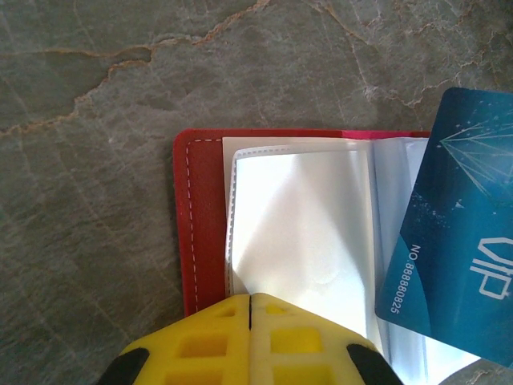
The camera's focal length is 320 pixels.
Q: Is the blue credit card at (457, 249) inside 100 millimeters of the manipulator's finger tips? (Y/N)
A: Y
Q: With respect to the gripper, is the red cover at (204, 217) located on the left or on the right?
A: Left
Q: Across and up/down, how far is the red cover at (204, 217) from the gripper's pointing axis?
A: 15 millimeters left and 27 millimeters up
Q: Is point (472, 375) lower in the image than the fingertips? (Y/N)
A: Y
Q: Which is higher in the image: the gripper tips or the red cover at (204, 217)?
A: The red cover at (204, 217)
